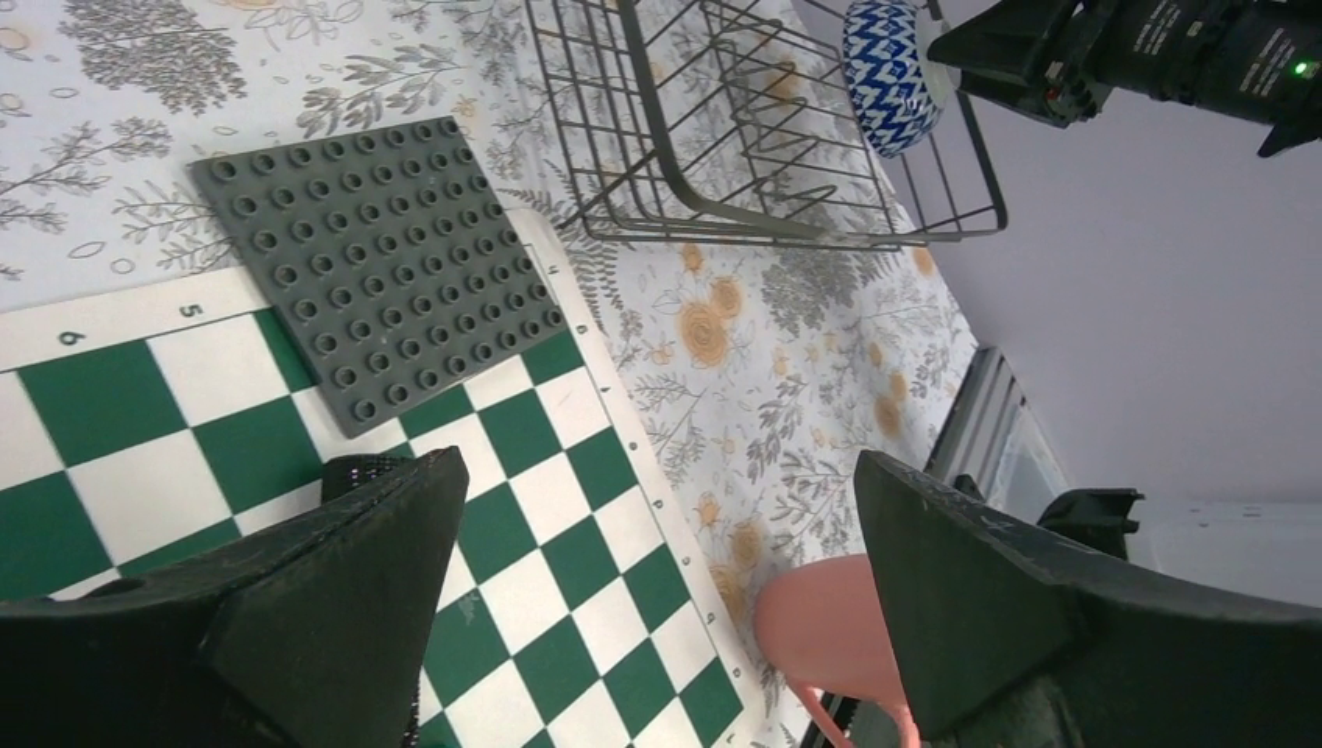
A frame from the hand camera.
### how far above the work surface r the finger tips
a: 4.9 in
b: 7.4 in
b

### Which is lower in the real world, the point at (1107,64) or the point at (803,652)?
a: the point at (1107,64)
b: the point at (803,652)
b

